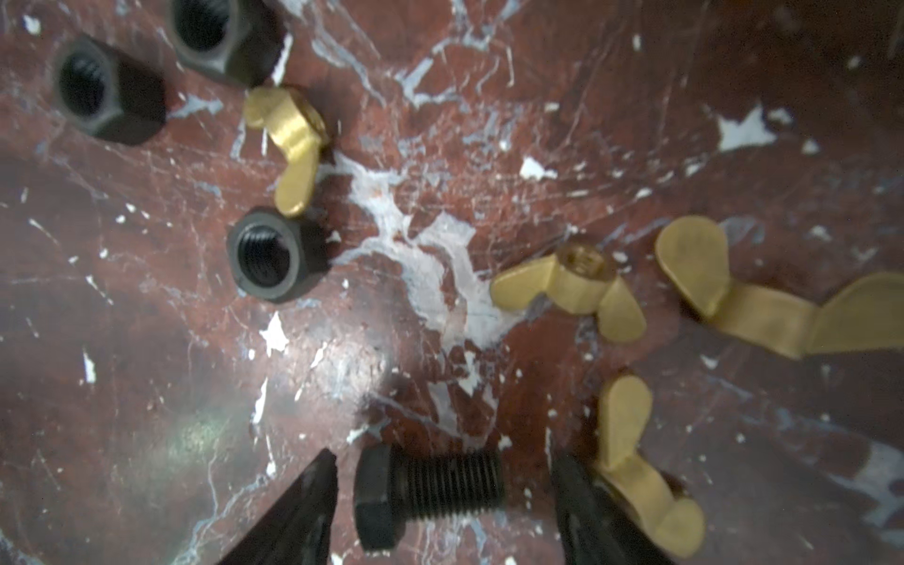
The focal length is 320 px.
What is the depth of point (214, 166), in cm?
10.3
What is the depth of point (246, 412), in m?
0.113
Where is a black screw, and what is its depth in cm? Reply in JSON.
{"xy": [431, 494], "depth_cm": 8.8}
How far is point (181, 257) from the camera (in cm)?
10.9
